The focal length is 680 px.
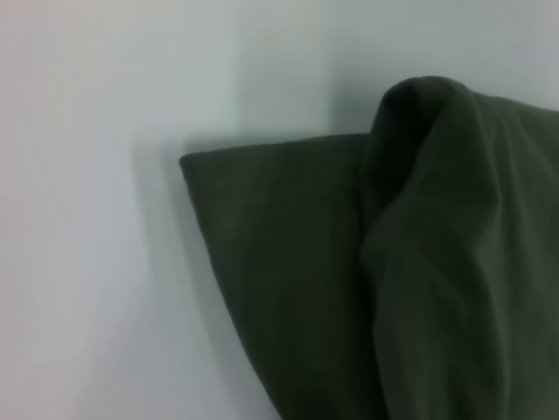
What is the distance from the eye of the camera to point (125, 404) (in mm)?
200

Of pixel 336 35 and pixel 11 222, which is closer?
pixel 11 222

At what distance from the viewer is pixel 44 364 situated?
192 millimetres

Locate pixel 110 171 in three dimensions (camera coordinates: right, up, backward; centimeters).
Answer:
(-5.1, 1.2, -20.8)

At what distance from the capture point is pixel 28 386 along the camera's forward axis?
189 millimetres

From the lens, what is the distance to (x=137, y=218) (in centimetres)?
20.9

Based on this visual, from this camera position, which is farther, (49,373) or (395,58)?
(395,58)

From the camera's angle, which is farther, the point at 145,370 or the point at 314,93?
the point at 314,93

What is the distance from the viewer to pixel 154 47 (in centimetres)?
22.0

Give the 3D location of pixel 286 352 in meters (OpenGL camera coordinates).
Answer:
(0.002, -0.047, -0.223)

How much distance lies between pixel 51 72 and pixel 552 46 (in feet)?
0.702

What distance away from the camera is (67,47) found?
0.207 m

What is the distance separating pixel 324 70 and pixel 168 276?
3.73 inches

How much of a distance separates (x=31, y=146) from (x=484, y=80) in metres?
0.180

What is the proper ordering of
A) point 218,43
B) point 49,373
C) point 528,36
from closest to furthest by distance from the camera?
point 49,373 → point 218,43 → point 528,36

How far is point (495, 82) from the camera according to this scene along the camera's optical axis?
28.6cm

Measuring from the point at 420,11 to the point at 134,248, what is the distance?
149 millimetres

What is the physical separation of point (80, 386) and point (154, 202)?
0.058 meters

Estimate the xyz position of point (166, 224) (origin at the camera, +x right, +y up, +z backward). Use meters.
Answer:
(-0.035, -0.004, -0.214)

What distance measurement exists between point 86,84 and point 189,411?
0.104 m

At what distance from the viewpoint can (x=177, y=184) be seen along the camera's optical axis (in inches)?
8.54

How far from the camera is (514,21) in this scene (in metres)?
0.295

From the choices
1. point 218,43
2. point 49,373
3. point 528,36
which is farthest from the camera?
point 528,36
